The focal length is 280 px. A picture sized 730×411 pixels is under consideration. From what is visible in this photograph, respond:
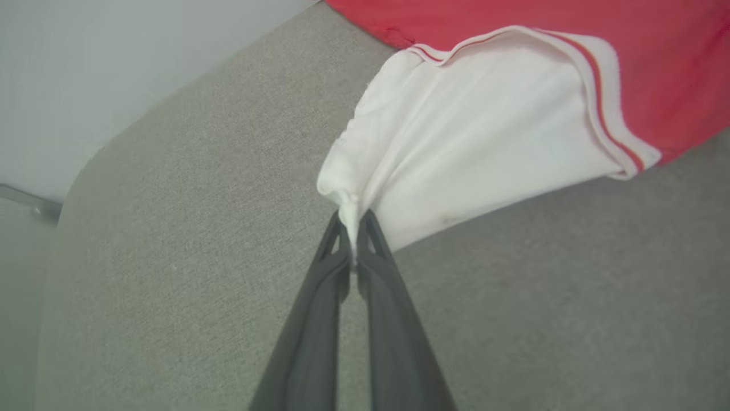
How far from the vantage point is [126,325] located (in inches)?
8.19

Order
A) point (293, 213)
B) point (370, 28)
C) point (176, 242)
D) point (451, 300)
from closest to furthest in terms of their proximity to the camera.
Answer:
point (451, 300) → point (293, 213) → point (176, 242) → point (370, 28)

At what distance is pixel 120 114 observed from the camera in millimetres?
509

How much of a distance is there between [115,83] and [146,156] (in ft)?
0.987

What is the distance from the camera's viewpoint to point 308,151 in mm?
221

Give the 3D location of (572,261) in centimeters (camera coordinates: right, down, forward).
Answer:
(11.2, 3.5, 14.6)

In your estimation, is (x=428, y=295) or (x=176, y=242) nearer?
(x=428, y=295)

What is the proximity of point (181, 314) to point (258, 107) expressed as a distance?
0.187m

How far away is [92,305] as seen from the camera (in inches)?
9.10

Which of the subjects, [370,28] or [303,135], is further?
[370,28]

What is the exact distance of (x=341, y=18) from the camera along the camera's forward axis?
0.295m

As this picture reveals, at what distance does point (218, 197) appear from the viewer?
0.754ft

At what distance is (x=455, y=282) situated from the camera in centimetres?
15.6

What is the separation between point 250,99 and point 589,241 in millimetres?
297

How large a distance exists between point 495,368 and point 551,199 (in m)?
0.097

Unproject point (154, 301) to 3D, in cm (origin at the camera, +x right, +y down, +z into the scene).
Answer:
(-16.0, 8.0, 20.8)

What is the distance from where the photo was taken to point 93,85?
45.4 centimetres

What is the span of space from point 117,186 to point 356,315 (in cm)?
30.5

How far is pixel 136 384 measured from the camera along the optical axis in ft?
0.611

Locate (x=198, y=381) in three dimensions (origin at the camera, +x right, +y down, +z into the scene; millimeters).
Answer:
(-106, 119, 174)

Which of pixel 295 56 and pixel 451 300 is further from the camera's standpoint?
pixel 295 56

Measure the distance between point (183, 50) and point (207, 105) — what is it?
0.272 metres

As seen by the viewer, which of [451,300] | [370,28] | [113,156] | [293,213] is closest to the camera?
[451,300]
